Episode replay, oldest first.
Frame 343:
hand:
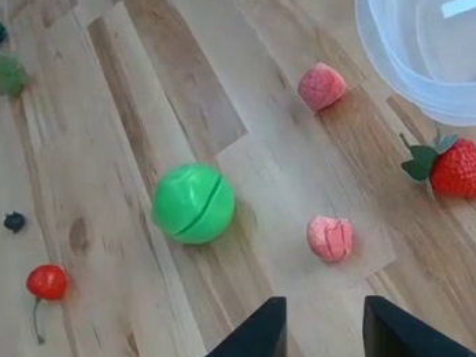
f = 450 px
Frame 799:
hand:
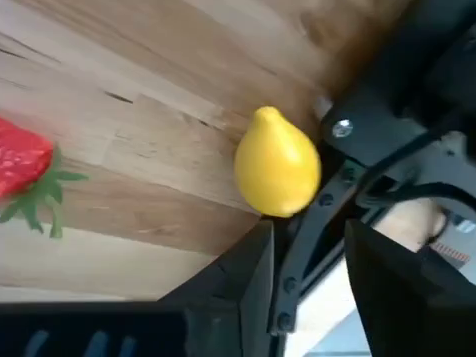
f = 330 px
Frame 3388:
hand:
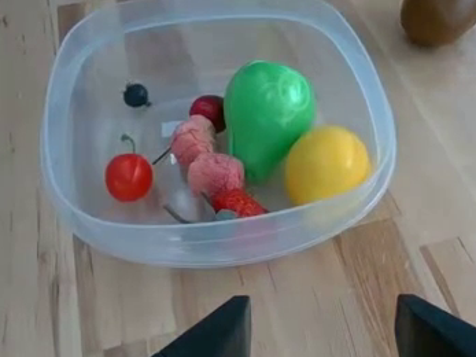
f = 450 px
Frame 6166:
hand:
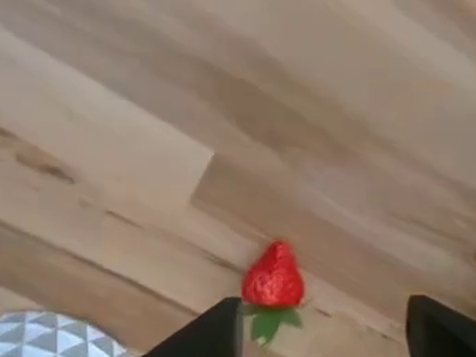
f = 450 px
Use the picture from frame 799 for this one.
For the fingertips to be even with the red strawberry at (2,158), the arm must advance 0.032 m.
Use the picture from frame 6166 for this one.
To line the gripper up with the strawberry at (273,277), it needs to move 0.018 m left.
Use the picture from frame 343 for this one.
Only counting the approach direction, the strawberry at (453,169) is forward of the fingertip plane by 0.136 m.
